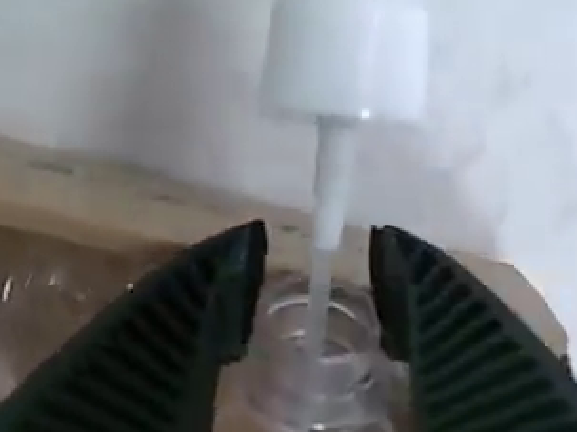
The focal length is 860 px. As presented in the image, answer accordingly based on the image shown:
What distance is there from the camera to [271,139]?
0.181m

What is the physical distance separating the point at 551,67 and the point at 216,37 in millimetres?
70

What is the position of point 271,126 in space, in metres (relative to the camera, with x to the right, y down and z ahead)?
(-0.004, -0.019, 0.180)

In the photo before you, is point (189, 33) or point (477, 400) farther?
point (189, 33)

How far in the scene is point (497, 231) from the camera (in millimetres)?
176

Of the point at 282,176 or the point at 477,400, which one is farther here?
the point at 282,176

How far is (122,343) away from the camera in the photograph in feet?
0.366

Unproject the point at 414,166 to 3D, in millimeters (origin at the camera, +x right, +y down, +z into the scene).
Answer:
(26, -10, 176)

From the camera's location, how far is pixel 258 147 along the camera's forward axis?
0.594 ft

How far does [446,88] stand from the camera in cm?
17.4

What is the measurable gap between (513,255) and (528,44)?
0.044 m

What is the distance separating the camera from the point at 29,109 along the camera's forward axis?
0.609ft

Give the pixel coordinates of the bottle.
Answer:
(320, 412)

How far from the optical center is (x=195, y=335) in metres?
0.115

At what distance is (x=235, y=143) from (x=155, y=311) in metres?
0.070

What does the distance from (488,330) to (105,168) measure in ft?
0.311

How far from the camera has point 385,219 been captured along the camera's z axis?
0.177 m
